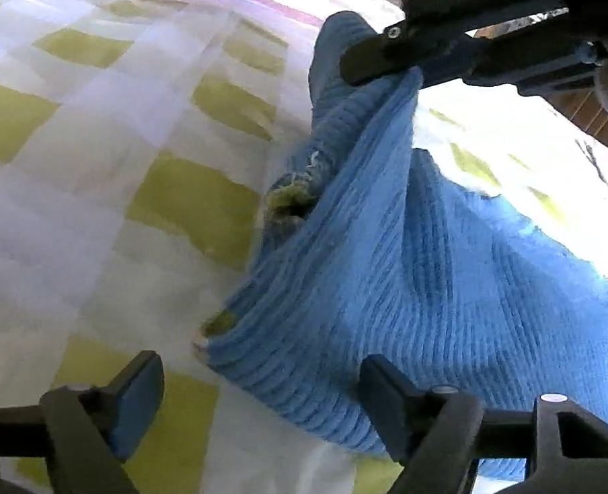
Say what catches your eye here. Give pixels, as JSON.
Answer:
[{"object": "blue knit sweater", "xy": [426, 264]}]

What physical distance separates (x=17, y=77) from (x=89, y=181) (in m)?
0.092

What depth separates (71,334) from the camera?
15.6cm

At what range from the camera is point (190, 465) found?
148 millimetres

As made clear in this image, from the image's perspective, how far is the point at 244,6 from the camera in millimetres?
563

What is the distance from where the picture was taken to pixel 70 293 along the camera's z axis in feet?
0.542

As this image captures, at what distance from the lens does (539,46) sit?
6.44 inches

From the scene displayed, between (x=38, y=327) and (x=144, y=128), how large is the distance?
0.130 metres

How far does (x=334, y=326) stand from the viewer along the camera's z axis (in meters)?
0.172

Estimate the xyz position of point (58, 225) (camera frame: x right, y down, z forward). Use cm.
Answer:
(-9.5, -0.9, 17.9)

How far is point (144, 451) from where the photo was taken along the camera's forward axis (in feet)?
0.471

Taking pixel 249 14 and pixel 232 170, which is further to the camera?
pixel 249 14

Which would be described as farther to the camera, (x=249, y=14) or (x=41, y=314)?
(x=249, y=14)

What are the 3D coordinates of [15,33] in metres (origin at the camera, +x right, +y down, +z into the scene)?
(-0.182, -0.138, 0.262)

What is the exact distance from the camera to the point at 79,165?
0.674 ft

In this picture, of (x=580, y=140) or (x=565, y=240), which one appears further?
(x=580, y=140)

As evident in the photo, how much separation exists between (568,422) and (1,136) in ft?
0.761

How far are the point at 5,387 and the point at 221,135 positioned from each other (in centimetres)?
18.9
